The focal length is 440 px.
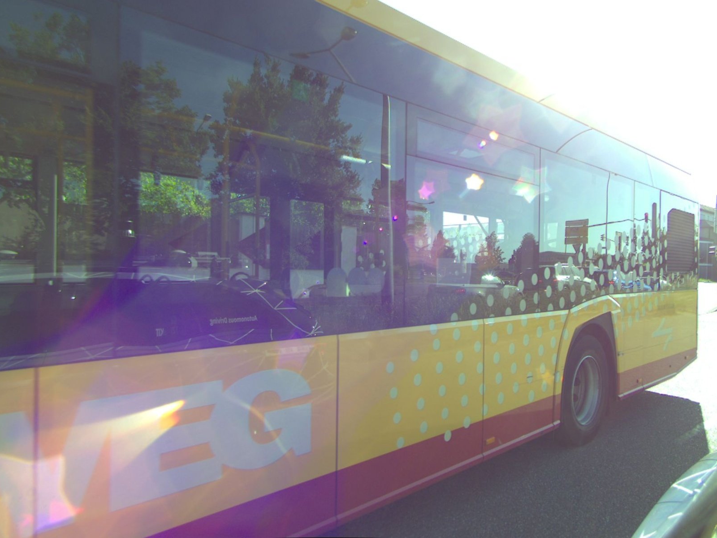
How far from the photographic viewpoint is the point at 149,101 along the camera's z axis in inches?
59.5

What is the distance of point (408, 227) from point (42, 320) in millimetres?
2874

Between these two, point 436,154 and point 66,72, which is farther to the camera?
point 436,154

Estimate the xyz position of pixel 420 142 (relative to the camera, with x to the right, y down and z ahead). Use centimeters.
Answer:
(33, -65, 241)

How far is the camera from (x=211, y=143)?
147 inches

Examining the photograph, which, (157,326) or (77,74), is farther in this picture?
(157,326)

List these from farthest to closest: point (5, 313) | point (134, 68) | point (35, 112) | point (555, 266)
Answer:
1. point (555, 266)
2. point (5, 313)
3. point (35, 112)
4. point (134, 68)

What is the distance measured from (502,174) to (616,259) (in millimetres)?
2848

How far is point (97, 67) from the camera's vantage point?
1350 mm

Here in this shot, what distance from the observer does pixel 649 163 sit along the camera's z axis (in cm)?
488

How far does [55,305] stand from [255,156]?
2.00 meters

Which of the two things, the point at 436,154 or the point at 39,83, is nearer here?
the point at 39,83

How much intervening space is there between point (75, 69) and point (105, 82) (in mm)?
95

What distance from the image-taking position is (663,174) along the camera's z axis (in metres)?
5.26

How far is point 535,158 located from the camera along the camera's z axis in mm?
3313

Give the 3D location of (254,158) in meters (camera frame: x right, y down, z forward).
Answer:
(-0.96, -0.99, 4.05)

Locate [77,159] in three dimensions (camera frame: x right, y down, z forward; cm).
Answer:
(-232, -87, 351)

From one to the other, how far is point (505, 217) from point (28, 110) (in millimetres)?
6455

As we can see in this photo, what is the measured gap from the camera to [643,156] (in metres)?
4.83

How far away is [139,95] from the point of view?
1540 millimetres

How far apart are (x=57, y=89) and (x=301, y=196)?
133 centimetres

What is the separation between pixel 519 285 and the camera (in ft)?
11.2

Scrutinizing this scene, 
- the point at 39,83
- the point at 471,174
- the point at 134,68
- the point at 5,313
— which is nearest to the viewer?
the point at 134,68
